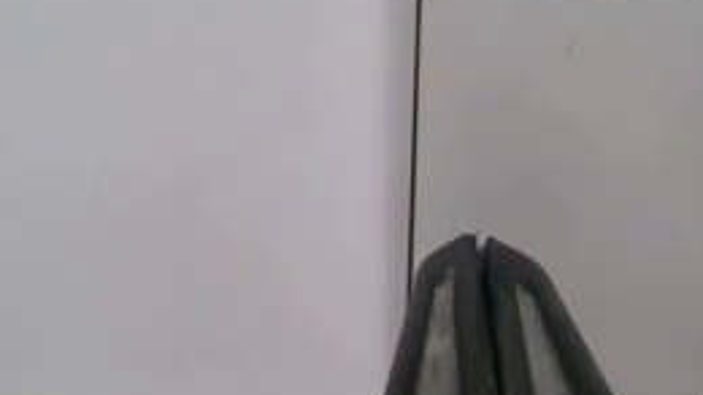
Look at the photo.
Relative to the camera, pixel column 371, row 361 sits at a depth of 40.1 inches.
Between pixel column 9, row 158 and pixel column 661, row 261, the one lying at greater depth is pixel column 9, row 158.
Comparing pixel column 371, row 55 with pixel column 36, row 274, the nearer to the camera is pixel column 371, row 55.
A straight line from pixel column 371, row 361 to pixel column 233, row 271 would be 7.7 inches long.
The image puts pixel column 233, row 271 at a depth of 37.3 inches.
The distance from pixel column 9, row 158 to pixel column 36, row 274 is 5.7 inches.
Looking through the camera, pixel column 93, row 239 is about 36.6 inches away.
